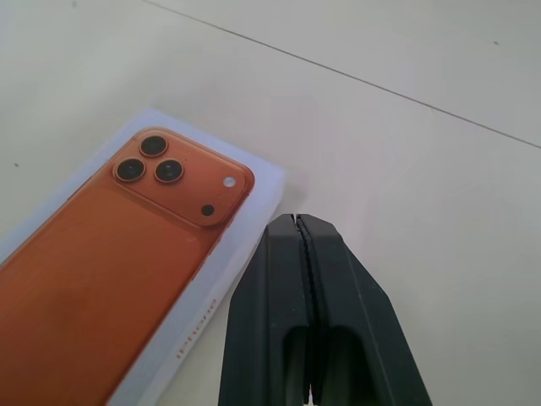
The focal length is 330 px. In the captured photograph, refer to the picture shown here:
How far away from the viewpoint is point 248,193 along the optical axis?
0.465 ft

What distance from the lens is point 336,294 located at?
0.063m

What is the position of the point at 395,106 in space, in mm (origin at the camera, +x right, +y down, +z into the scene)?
(75, -55, 193)

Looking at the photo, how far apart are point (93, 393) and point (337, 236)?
0.090 metres

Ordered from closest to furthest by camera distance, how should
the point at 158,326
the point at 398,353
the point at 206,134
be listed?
the point at 398,353 < the point at 158,326 < the point at 206,134

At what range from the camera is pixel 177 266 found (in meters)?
0.124

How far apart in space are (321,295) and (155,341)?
7.2 centimetres

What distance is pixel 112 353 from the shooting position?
0.352 ft

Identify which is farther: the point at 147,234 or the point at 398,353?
the point at 147,234

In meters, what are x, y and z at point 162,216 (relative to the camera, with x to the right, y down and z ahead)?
(-0.042, 0.006, 0.134)

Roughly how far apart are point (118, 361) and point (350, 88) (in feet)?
0.595

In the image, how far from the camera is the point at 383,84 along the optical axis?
203mm

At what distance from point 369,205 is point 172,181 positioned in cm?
8.9

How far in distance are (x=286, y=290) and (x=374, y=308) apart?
17 millimetres

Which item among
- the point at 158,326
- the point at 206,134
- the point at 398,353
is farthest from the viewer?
the point at 206,134

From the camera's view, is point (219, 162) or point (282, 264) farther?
point (219, 162)

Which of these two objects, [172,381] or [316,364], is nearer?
[316,364]

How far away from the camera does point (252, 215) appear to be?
0.137m

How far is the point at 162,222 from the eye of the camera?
0.133m

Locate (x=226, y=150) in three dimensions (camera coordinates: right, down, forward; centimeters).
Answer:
(-1.8, -2.4, 15.4)

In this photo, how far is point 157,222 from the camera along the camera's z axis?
0.436 ft

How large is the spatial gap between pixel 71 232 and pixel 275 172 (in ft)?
0.283

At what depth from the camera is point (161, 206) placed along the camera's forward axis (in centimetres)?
13.6
